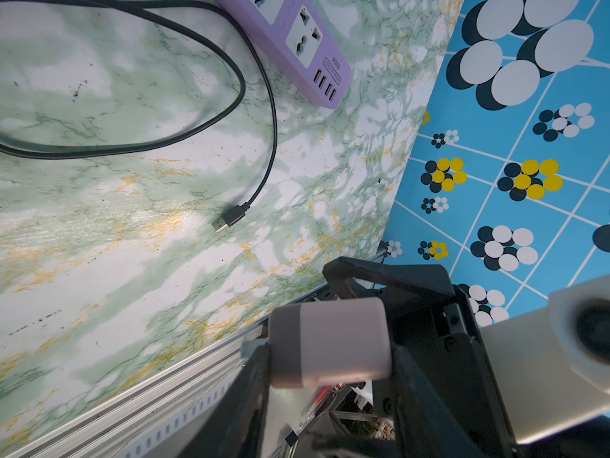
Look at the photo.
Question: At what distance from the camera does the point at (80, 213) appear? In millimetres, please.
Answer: 196 millimetres

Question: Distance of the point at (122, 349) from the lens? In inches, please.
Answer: 10.7 inches

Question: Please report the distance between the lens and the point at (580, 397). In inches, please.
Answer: 3.9 inches

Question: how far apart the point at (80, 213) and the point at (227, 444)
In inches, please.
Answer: 7.9 inches

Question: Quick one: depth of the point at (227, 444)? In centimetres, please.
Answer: 6.6 centimetres

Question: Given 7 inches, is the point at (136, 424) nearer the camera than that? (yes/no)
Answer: no

